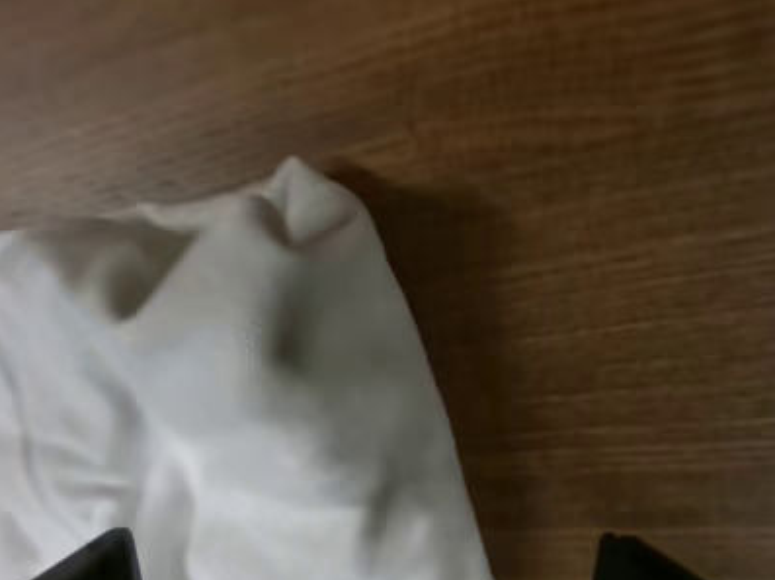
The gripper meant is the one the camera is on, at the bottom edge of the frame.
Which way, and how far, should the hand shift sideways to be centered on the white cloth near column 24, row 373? 9.6 cm left
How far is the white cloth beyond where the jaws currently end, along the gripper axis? 7.7 cm
